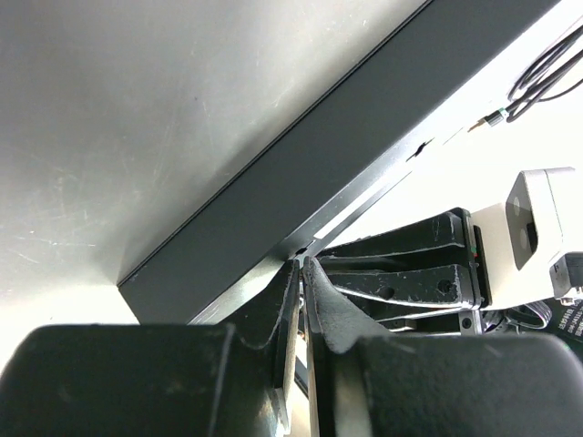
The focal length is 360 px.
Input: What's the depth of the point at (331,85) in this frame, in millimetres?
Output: 111mm or so.
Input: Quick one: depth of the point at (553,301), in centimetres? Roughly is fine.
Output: About 22cm from the camera.
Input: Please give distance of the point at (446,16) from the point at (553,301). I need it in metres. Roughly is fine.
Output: 0.20m
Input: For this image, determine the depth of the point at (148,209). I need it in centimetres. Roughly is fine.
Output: Its depth is about 9cm.
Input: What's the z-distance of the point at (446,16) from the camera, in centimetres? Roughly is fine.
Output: 11cm.
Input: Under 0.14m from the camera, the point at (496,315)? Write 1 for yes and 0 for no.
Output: 0
